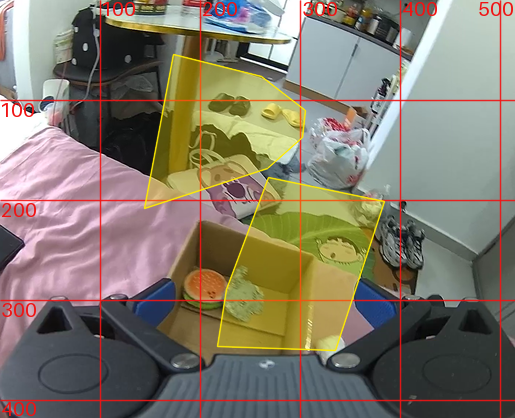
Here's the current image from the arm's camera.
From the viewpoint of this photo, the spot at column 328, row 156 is 1223mm away.
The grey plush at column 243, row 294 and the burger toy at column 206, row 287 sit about 47mm from each other.
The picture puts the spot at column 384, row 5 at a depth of 1747mm.
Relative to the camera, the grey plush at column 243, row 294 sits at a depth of 320mm.
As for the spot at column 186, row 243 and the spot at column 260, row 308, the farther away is the spot at column 260, row 308.
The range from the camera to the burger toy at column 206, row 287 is 305mm.
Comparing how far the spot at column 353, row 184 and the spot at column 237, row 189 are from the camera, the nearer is the spot at column 237, row 189.
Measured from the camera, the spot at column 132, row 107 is 1203mm away.
